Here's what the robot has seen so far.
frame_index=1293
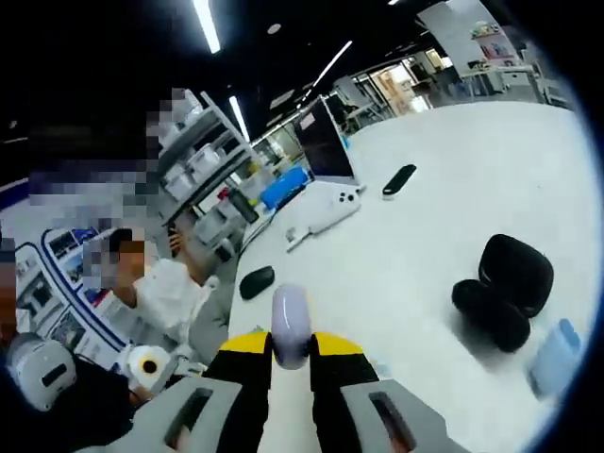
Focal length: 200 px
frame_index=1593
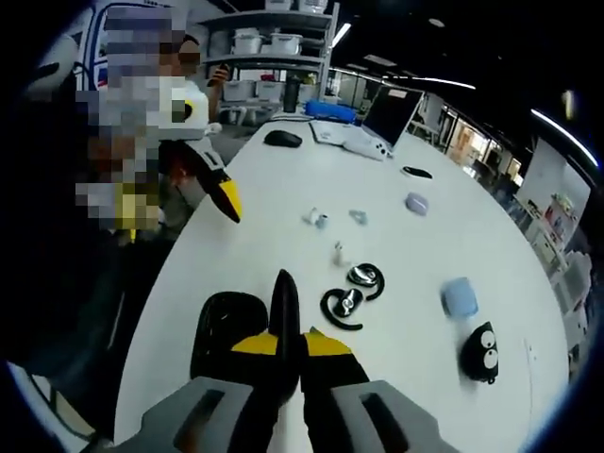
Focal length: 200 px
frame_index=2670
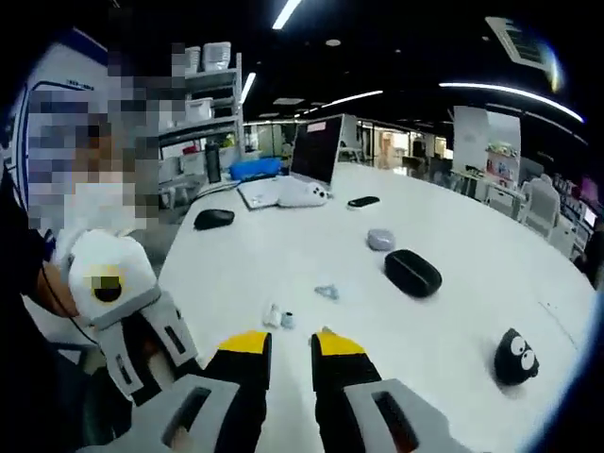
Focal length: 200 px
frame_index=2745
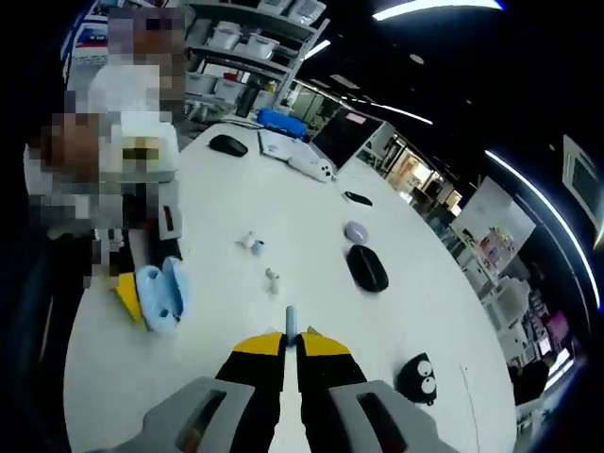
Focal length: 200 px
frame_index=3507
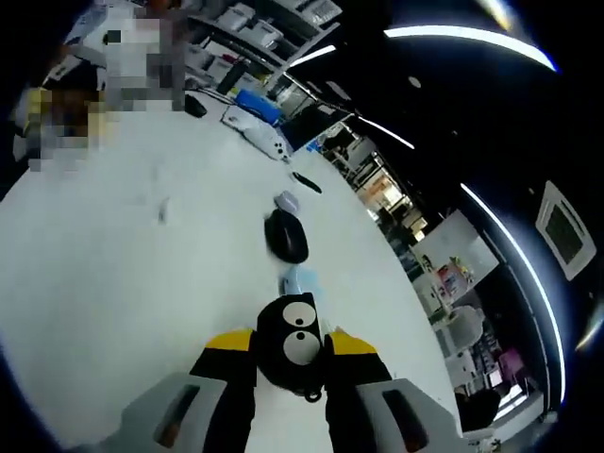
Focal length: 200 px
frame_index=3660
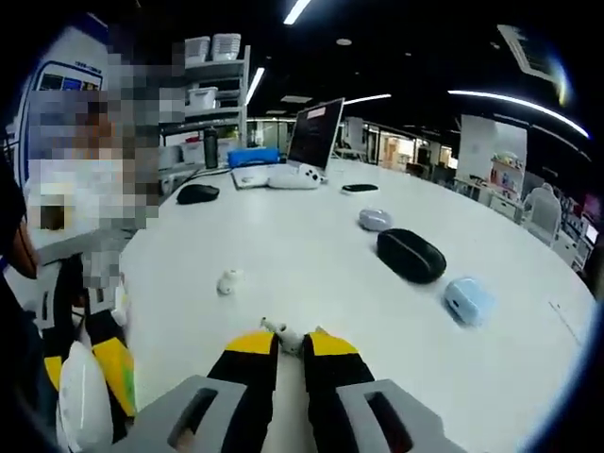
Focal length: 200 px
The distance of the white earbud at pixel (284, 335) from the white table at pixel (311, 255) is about 4.6 in.
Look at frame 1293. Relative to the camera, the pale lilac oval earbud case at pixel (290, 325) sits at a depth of 3.9 in.
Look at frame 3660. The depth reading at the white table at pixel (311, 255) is 8.6 in.
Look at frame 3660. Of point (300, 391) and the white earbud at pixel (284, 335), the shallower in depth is point (300, 391).
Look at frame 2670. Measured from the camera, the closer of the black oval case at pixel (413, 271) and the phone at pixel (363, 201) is the black oval case.
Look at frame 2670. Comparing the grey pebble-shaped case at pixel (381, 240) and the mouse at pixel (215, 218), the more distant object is the mouse.
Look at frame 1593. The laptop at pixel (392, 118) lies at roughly 20.8 in from the camera.
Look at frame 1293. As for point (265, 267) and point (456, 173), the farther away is point (265, 267).
